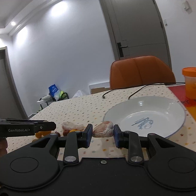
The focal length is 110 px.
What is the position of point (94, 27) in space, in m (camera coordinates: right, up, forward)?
(-0.064, 1.145, 1.563)

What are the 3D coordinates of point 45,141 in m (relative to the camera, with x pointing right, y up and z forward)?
(-0.043, -0.035, 0.078)

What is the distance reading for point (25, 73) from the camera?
2.242 metres

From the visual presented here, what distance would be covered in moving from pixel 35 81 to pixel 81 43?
1346 mm

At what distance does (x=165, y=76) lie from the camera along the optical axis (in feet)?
2.194

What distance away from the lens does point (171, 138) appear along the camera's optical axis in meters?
0.194

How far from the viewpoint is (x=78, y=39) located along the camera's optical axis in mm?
1702

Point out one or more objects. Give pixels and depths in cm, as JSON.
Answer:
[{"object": "pale pink peeled citrus segment", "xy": [103, 132], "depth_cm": 12.6}]

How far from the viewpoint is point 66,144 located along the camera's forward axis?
7.3 cm

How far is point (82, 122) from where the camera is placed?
0.377 metres

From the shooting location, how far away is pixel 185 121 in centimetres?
21.3

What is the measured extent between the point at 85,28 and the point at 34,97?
74.85 inches

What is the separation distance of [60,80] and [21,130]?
2045mm

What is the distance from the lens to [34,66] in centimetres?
210.9

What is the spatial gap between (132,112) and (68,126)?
20.1 centimetres

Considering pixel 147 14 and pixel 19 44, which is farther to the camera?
pixel 19 44

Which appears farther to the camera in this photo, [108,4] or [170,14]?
[108,4]

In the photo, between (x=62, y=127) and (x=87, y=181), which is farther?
(x=62, y=127)
